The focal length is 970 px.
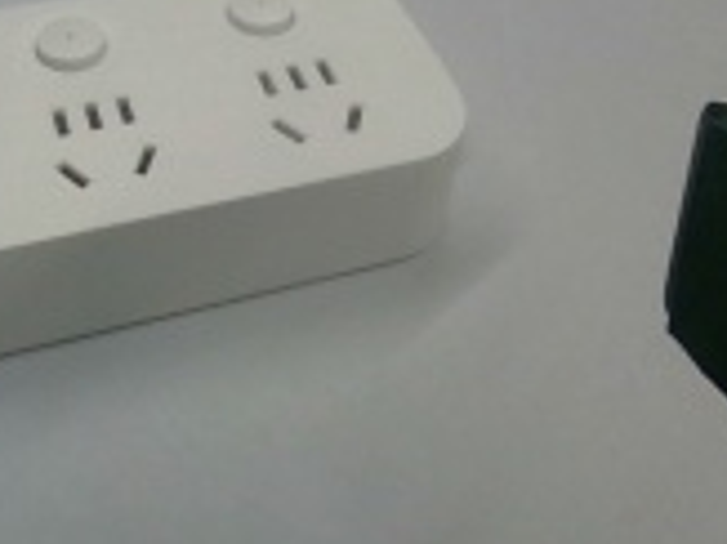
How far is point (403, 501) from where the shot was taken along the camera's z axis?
0.179m

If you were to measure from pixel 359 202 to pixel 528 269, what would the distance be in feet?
0.154

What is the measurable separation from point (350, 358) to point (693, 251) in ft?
0.332

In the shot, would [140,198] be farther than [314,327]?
No

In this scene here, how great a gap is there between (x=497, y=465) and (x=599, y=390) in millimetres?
28

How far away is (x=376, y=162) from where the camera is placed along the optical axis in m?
0.184

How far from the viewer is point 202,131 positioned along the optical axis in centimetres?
18.3

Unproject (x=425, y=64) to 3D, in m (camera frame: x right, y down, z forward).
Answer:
(0.012, -0.043, 0.203)

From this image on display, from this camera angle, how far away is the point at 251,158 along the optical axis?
18.1cm

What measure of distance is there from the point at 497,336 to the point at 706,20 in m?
0.132

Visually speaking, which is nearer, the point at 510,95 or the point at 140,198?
the point at 140,198

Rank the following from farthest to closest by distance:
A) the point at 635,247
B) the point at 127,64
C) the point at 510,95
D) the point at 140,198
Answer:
the point at 510,95, the point at 635,247, the point at 127,64, the point at 140,198

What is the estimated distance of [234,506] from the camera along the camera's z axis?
0.572 feet

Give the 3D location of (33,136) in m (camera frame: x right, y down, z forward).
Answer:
(-0.063, -0.026, 0.177)

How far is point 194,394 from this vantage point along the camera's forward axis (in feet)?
0.613

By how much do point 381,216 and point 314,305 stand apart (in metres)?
0.024

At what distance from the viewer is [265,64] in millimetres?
197

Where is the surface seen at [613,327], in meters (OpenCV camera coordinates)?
(0.050, 0.011, 0.209)

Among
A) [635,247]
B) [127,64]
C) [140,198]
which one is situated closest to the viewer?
[140,198]

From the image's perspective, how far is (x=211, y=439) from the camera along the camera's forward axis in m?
0.181

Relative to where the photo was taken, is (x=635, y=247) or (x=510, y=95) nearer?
(x=635, y=247)

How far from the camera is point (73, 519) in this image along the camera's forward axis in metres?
0.169

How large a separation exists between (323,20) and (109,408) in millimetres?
94
